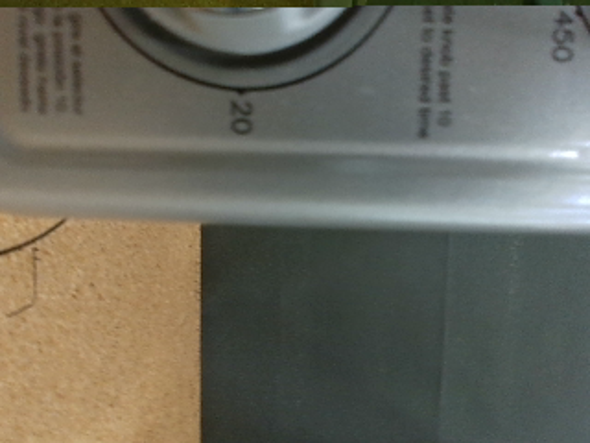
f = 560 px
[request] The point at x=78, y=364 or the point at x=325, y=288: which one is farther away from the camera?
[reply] The point at x=325, y=288.
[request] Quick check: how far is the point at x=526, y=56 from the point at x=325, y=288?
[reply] About 15.0 inches.
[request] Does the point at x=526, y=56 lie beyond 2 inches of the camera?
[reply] Yes.
